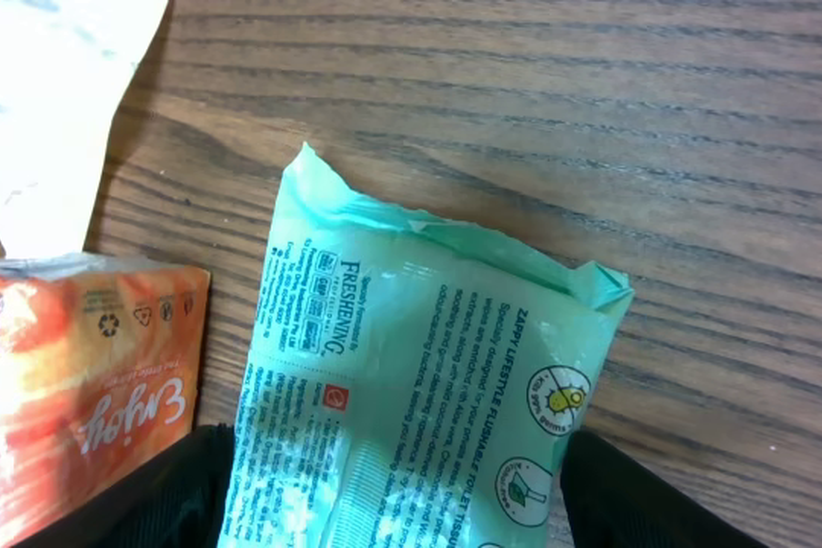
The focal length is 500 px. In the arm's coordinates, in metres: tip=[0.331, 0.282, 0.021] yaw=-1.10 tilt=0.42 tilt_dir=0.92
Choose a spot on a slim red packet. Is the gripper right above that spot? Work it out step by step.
Slim red packet: pixel (60, 337)
Spot straight below the gripper: (402, 444)
Offset right in the picture: about -0.059 m
Offset up in the picture: about 0.023 m
Picture right, in the arm's axes = (cos(yaw), sin(yaw)) = (cos(-1.10), sin(-1.10)) = (0.454, -0.891)
Picture up, in the arm's axes = (-sin(yaw), cos(yaw)) = (0.891, 0.454)
Move = offset right * picture right + offset up * picture up = -0.059 * (0.454, -0.891) + 0.023 * (0.891, 0.454) = (-0.006, 0.063) m
New position = tip + move = (0.331, 0.282) + (-0.006, 0.063) = (0.325, 0.345) m
Length of the move = sqrt((-0.006)^2 + 0.063^2) = 0.063 m
Lined up (within 0.02 m)? 0.063 >= 0.02, so no
